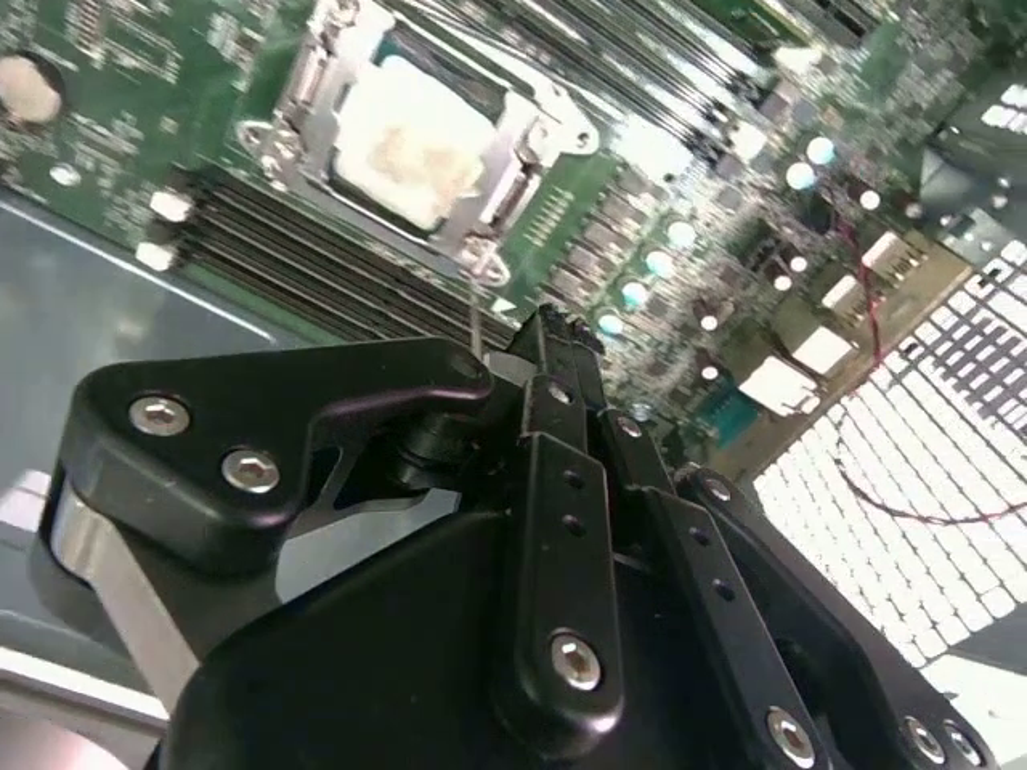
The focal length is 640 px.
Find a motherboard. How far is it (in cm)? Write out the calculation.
Pixel: (714, 177)
Edges: (106, 239), (1014, 239)
Span in pixels = 1014 - 106 = 908 px
Real span ≈ 29.9 cm
Distance from the camera = focal length × real span / span in pixels = 640 × 29.9 / 908 = 21.1 cm
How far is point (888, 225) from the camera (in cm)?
21.0
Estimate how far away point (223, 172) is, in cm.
21.5
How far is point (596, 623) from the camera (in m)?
0.068
